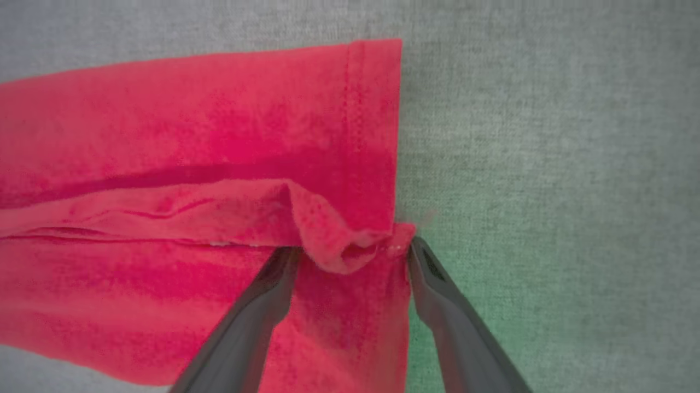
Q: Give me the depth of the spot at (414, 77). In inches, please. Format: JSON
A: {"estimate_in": 3.9}
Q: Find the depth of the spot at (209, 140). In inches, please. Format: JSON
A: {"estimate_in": 4.2}
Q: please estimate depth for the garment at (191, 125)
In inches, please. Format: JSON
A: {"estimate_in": 4.2}
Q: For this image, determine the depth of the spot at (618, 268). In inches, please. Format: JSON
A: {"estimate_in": 3.7}
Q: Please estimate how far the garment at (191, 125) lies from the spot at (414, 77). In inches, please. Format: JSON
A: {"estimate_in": 3.5}
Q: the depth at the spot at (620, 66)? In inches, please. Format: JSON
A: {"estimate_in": 3.5}
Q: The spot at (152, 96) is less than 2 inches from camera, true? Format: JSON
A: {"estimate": false}
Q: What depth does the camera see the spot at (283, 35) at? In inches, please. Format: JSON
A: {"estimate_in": 4.1}
